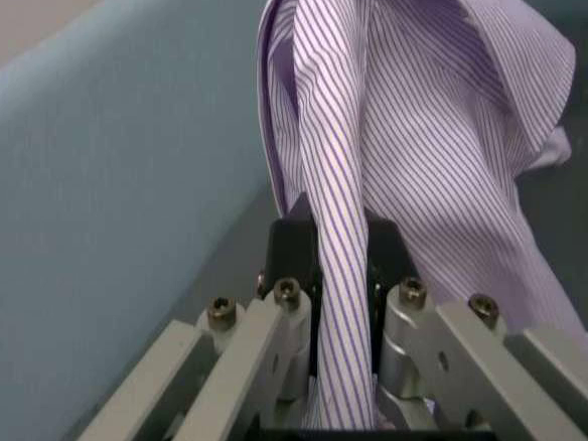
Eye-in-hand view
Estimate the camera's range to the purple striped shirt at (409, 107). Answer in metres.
About 0.17 m.
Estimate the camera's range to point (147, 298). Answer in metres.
About 0.61 m.
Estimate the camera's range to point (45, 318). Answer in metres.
About 0.51 m.
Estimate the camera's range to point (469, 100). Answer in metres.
About 0.17 m.
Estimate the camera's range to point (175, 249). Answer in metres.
About 0.64 m.
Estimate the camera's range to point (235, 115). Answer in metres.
About 0.70 m.
